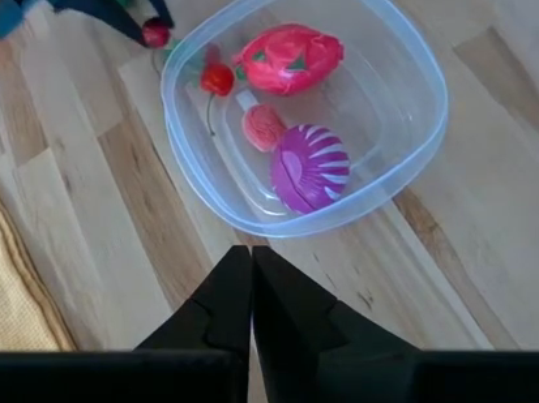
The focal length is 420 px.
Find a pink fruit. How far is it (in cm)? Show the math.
Pixel: (290, 59)
Opposite edges: (248, 80), (331, 35)
Apparent size = √((331 - 248)² + (80 - 35)²) = 94 px
Physical size ≈ 6.0 cm
Distance = focal length · physical size / apparent size = 420 · 6.0 / 94 = 26.8 cm
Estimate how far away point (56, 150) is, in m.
0.339
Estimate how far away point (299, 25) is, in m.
0.282
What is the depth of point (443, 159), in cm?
26.0
